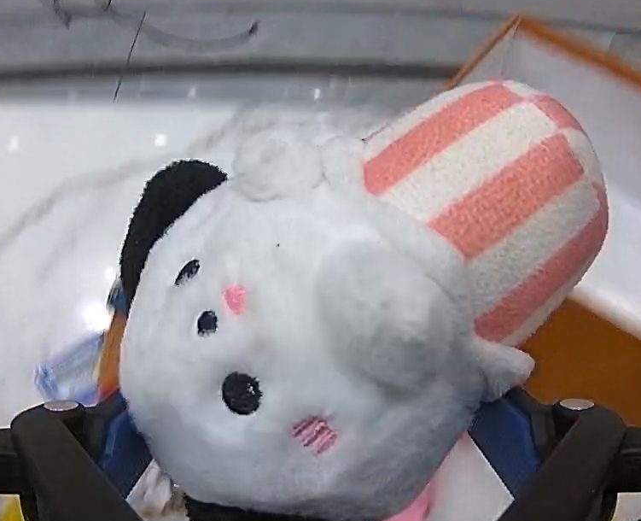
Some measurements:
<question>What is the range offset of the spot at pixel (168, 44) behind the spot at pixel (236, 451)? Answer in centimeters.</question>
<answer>roughly 113.3 cm</answer>
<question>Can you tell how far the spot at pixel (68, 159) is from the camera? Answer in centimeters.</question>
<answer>roughly 49.2 cm</answer>
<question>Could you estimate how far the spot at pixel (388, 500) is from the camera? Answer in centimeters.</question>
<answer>roughly 11.0 cm</answer>
